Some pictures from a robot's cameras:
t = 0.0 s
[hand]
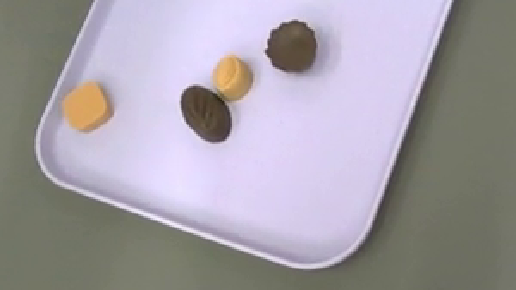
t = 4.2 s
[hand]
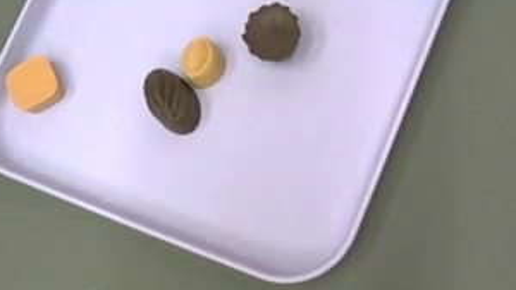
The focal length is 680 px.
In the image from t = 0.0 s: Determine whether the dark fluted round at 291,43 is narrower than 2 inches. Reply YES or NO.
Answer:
YES
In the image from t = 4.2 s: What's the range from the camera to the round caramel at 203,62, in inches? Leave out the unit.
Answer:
13.6
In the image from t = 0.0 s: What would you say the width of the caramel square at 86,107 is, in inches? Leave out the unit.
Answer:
1.2
